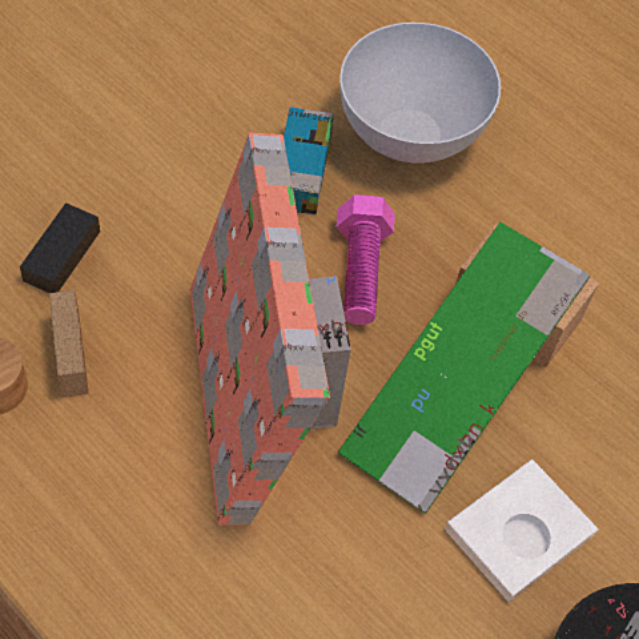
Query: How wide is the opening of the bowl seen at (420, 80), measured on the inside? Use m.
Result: About 0.10 m
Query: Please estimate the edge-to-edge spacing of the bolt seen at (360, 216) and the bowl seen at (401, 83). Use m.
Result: About 0.03 m
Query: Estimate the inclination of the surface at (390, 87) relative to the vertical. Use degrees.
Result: About 44°
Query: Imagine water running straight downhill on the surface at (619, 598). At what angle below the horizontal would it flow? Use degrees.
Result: About 57°
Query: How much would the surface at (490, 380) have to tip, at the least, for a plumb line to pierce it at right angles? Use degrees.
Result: About 20°
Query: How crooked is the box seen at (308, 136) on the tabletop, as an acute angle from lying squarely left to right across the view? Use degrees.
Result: About 81°
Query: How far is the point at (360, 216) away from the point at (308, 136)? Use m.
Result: About 0.07 m
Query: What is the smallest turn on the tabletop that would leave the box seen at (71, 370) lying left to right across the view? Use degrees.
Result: About 78°
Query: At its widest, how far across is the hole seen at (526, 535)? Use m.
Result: About 0.03 m
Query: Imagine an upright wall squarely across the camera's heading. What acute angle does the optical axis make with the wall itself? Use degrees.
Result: About 31°
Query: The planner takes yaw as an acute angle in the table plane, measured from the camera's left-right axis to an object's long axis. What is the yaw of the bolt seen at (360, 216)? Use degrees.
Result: About 86°
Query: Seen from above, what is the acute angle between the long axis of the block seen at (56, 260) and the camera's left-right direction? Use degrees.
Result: About 65°
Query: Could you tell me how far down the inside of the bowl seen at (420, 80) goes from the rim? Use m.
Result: About 0.05 m
